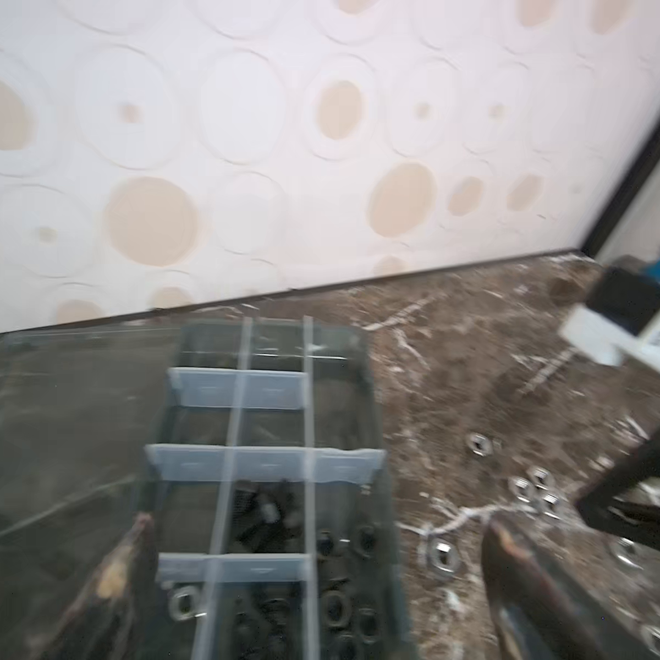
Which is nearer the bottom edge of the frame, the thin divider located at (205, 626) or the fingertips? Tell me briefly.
The thin divider located at (205, 626) is closer to the bottom edge than the fingertips.
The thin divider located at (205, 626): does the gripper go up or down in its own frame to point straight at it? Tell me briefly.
It's down.
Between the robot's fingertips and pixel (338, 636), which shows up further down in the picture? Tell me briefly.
Pixel (338, 636) is further down in the picture.
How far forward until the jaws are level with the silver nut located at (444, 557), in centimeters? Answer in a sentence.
In the pointing direction, the distance still to close between the jaws and the silver nut located at (444, 557) is 12.8cm.
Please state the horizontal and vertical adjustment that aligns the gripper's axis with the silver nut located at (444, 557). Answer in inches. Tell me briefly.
It's 4.1in to the right and 8.1in down.
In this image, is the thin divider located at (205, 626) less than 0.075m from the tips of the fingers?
Nope
